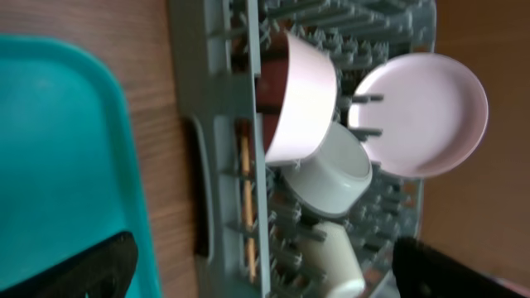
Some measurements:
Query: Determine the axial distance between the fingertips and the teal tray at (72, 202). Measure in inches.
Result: 3.8 inches.
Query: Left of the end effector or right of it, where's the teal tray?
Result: Left.
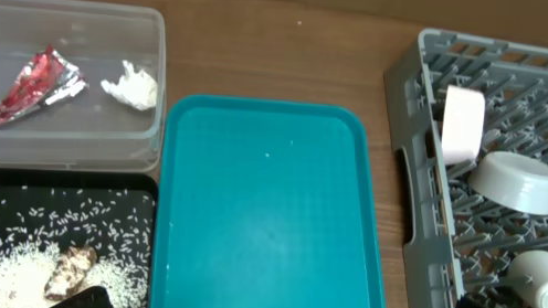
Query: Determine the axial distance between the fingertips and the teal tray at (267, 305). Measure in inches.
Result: 10.9 inches.
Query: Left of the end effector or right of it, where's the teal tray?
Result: Left.
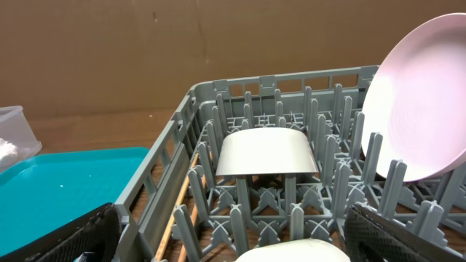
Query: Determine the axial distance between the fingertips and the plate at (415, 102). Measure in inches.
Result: 8.3 inches.
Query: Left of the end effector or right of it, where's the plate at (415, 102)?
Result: Right.
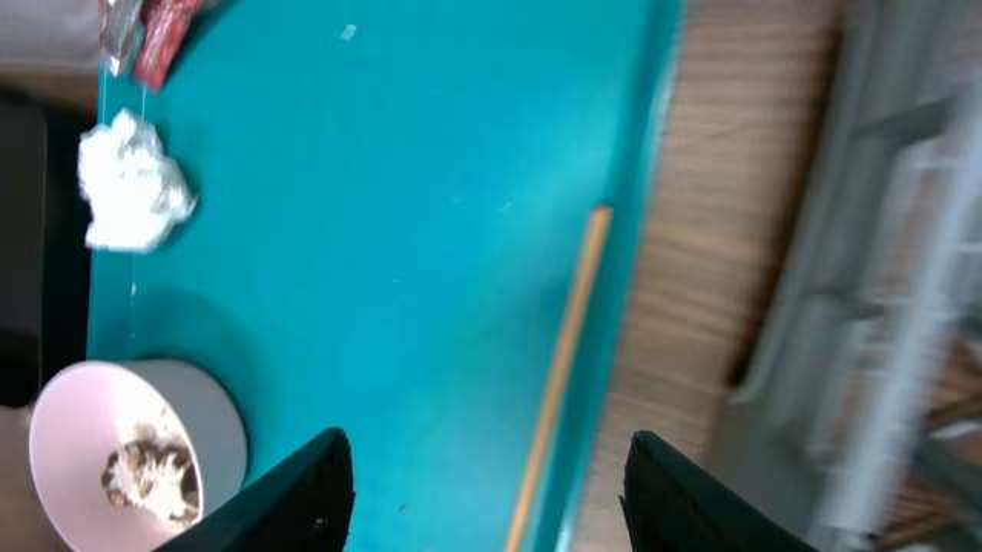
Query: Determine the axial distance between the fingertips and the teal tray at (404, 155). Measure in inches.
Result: 7.1 inches.
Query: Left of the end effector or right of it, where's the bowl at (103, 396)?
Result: Left.
